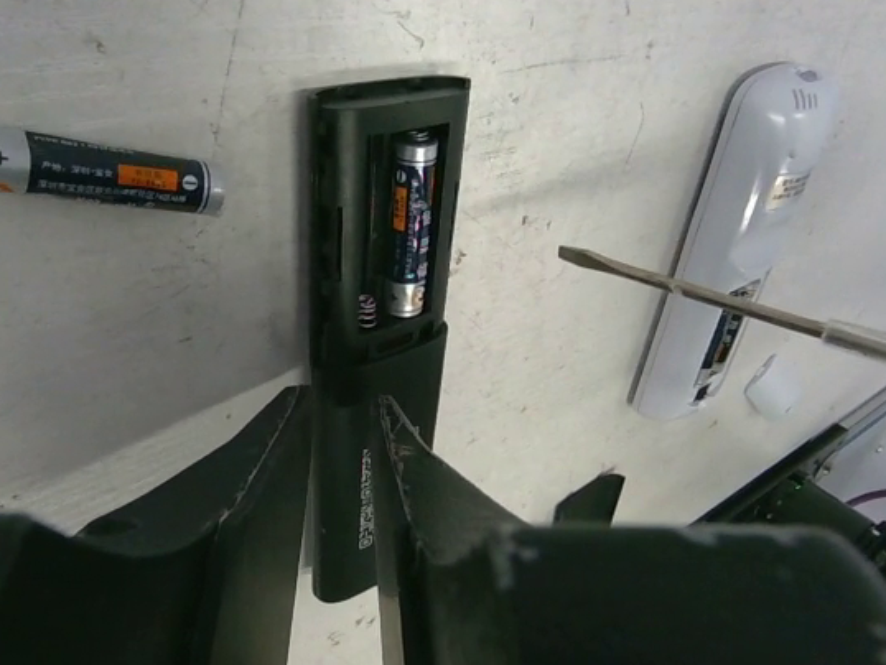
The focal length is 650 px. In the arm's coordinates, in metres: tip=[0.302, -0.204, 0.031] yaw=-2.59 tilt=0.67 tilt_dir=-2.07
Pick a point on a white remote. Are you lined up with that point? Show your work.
White remote: pixel (735, 259)
Where the gripper would land if lowered vertically: (328, 395)
Offset right in the picture ≈ 0.162 m
Offset up in the picture ≈ -0.006 m (measured parallel to the ground, though from here the point appears above the landing spot)
Picture right, in the arm's axes = (cos(yaw), sin(yaw)) = (cos(-2.59), sin(-2.59)) = (-0.852, -0.524)
Picture up, in the arm's axes = (-sin(yaw), cos(yaw)) = (0.524, -0.852)
Move = offset right × picture right + offset up × picture up = 0.162 × (-0.852, -0.524) + (-0.006) × (0.524, -0.852) = (-0.141, -0.080) m
New position = tip + move = (0.302, -0.204) + (-0.141, -0.080) = (0.161, -0.284) m
Distance to move = √((-0.141)² + (-0.080)²) = 0.162 m
Lined up (within 0.02 m)? 0.162 ≥ 0.02, so no
